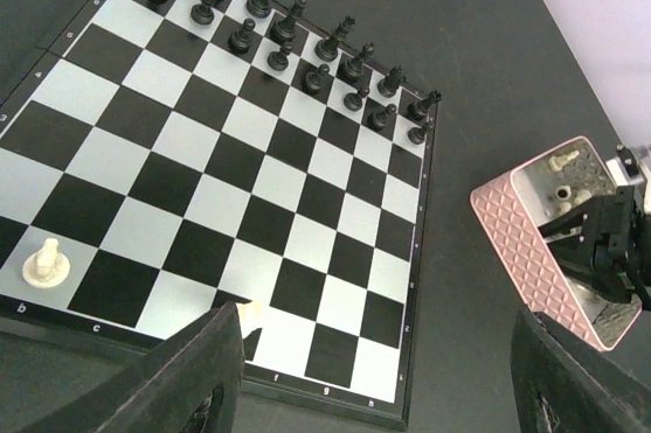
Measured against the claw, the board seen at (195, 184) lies left.
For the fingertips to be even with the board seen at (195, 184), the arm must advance 169 millimetres.
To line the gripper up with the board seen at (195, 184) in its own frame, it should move 110 millimetres left and 50 millimetres down.
